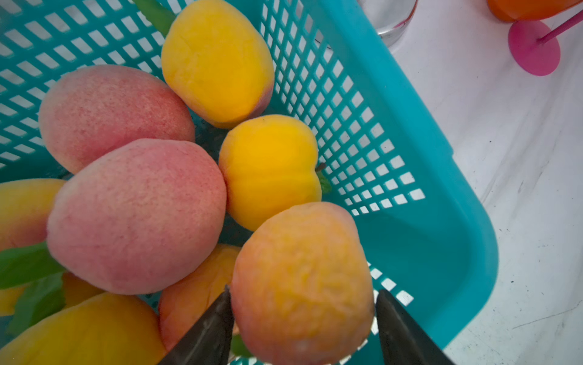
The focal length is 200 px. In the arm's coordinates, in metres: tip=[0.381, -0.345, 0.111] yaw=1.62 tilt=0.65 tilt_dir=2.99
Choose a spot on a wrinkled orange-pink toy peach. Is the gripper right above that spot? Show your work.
Wrinkled orange-pink toy peach: at (301, 275)
Spot straight below the gripper: (299, 298)
Gap right in the image ≈ -0.003 m
Gap up in the image ≈ 0.016 m
Image right, in the arm's axes = (cos(yaw), sin(yaw)) = (cos(1.62), sin(1.62)) = (-0.049, 0.999)
Image up, in the arm's axes = (-sin(yaw), cos(yaw)) = (-0.999, -0.049)
Move = gap right × image right + gap up × image up = -0.003 × (-0.049, 0.999) + 0.016 × (-0.999, -0.049) = (-0.016, -0.004) m
New position = tip + move = (0.381, -0.345) + (-0.016, -0.004) = (0.365, -0.349) m
Length of the move = √((-0.016)² + (-0.004)²) = 0.016 m
Lined up (within 0.02 m)? 0.016 < 0.02, so yes
